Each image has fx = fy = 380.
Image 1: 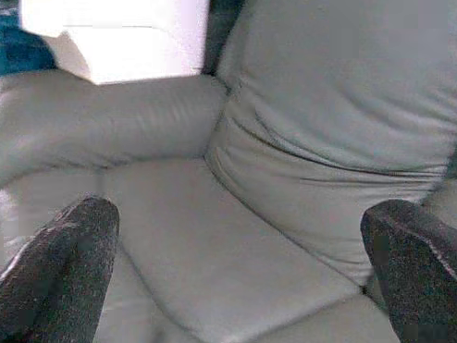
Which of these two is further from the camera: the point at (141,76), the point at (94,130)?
My answer is the point at (141,76).
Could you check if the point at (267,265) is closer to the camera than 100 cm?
yes
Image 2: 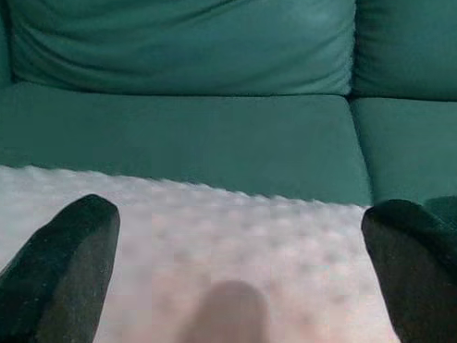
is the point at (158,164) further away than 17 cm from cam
yes
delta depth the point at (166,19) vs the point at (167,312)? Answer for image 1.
Estimated 40.6 cm.
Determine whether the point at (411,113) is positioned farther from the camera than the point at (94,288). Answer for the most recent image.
yes
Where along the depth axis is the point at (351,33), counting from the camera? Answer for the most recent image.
52.3 cm.
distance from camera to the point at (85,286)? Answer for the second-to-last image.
Its depth is about 7.6 cm.
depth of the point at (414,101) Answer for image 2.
Somewhere near 50.9 cm.
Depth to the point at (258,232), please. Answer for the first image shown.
Maybe 72.4 cm.
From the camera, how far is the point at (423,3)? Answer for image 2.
48.3 cm from the camera.
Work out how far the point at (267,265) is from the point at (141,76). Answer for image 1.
59.2 cm
